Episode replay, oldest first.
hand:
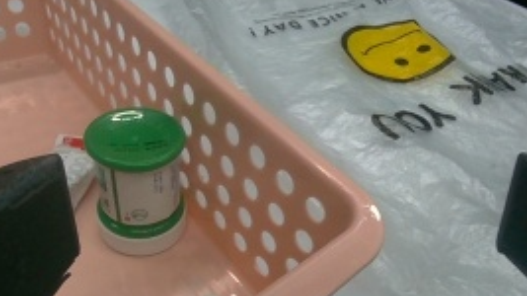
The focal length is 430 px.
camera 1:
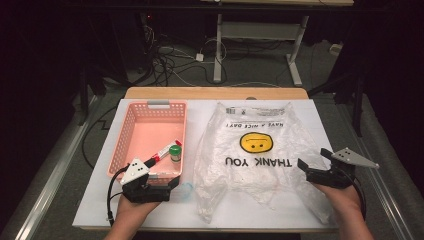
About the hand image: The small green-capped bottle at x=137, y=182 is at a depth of 16.8 cm.
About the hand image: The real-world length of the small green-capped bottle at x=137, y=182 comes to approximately 6.5 cm.
